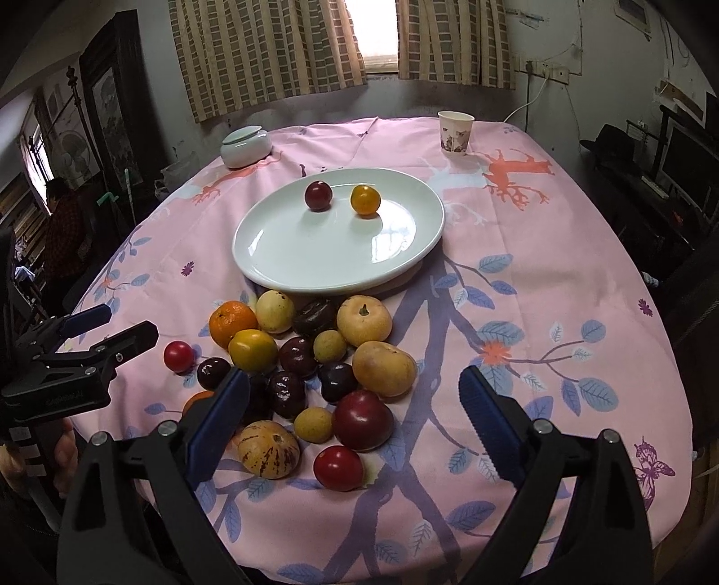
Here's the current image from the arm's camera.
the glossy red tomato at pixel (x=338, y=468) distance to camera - 0.14 m
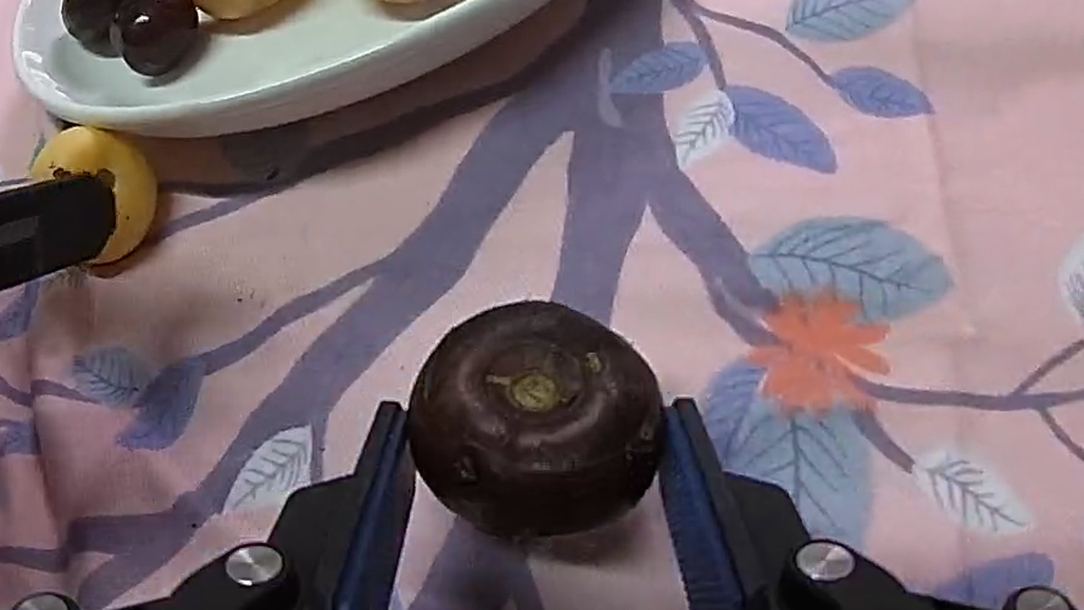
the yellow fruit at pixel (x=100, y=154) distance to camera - 0.18 m
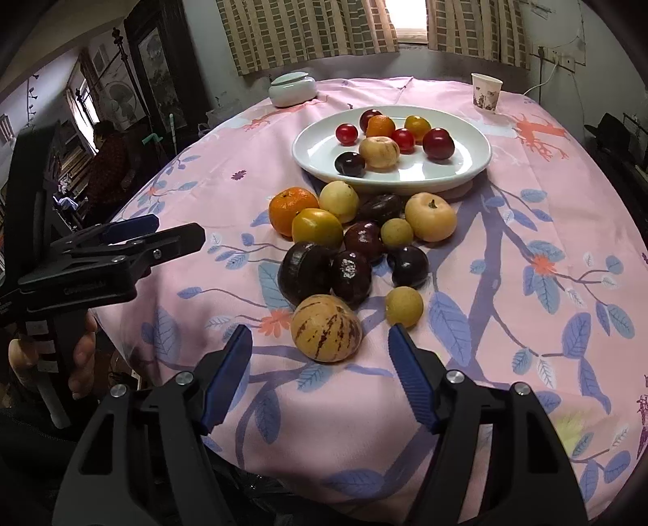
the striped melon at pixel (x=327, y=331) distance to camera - 0.13 m
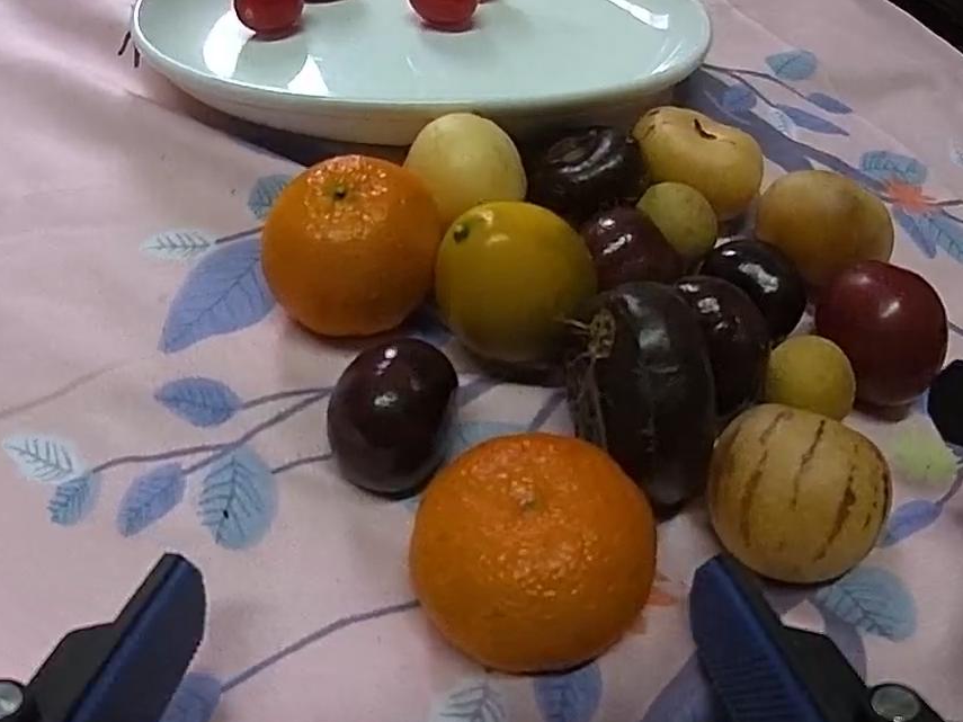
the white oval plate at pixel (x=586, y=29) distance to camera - 0.30 m
